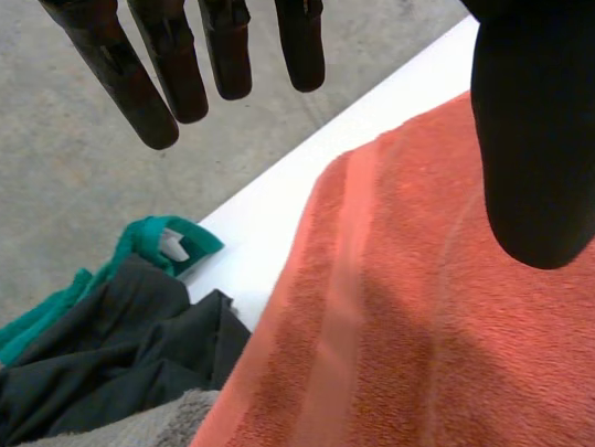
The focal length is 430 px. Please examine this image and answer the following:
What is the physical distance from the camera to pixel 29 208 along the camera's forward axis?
52.2 cm

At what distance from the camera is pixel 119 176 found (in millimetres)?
552

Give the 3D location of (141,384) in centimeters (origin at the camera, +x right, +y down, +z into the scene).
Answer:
(-8.7, 9.0, 24.4)

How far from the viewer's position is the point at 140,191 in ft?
1.858

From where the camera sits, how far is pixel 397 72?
64.0cm

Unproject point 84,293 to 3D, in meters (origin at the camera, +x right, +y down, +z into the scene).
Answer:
(-0.171, 0.056, 0.351)

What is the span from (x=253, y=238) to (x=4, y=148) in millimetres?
312

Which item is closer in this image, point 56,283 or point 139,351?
point 139,351

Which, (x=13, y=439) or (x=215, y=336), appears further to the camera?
(x=215, y=336)

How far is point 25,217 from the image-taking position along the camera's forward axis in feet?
1.716

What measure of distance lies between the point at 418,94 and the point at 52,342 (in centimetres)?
44.9

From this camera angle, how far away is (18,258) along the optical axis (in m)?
0.531

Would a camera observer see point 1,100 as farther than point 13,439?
Yes

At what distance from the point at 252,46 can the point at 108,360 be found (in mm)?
452

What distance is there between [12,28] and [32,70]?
4.5 cm

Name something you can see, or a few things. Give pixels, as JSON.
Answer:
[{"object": "towel", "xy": [447, 337]}]

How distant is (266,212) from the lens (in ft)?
1.590

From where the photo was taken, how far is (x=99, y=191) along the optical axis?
1.794ft
